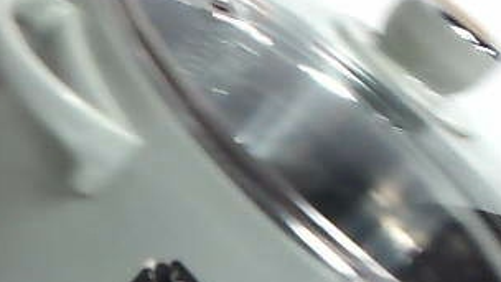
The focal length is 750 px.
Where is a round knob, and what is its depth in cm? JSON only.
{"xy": [432, 37], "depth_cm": 26.4}
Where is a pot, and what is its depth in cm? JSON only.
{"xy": [172, 117], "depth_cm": 20.3}
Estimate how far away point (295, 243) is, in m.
0.19
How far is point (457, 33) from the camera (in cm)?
25.9
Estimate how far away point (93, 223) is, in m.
0.22
